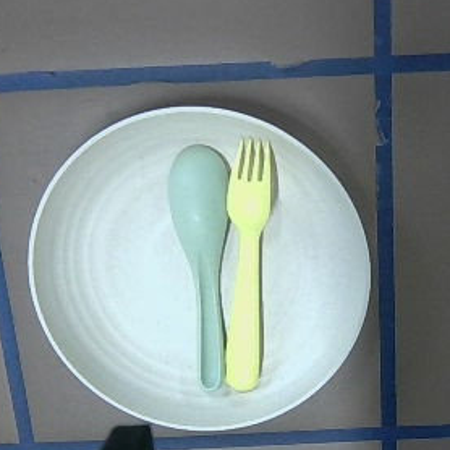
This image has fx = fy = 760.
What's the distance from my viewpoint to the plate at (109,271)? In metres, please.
0.466 metres

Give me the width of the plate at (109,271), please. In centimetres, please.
20.0 centimetres

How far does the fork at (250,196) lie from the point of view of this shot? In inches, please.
17.1 inches

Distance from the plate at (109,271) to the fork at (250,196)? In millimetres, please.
105 millimetres

